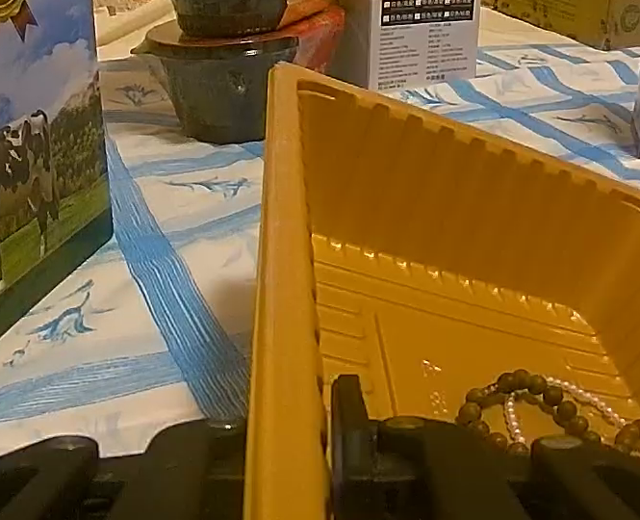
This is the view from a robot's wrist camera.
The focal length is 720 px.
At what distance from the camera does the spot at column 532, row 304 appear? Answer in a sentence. The spot at column 532, row 304 sits 13.6 in from the camera.
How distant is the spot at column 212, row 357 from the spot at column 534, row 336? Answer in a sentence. The straight-line distance between the spot at column 534, row 336 and the spot at column 212, row 357 is 5.7 in.
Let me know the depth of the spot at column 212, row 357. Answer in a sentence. Seen from the camera, the spot at column 212, row 357 lies at a depth of 12.3 in.
